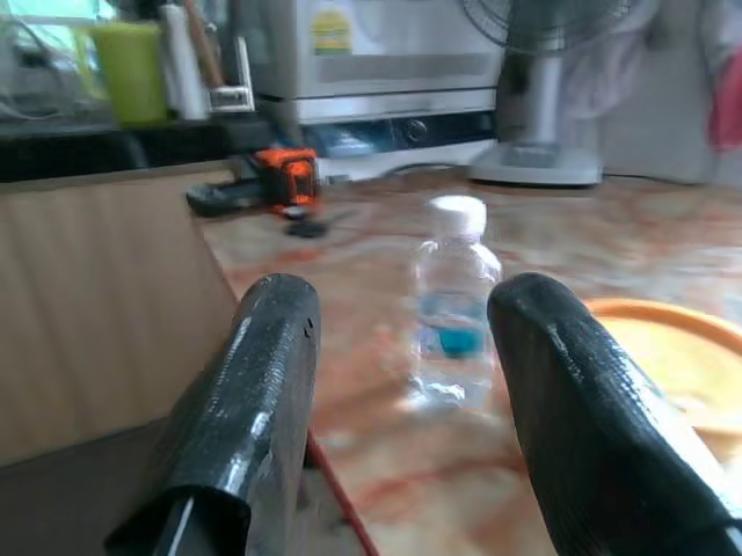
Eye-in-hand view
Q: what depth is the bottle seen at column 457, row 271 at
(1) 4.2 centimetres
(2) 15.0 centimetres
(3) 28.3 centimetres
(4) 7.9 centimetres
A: 3
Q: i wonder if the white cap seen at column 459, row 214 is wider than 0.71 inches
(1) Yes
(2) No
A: 1
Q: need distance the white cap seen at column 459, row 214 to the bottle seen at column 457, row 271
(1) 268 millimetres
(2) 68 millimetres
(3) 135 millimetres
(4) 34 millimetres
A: 4
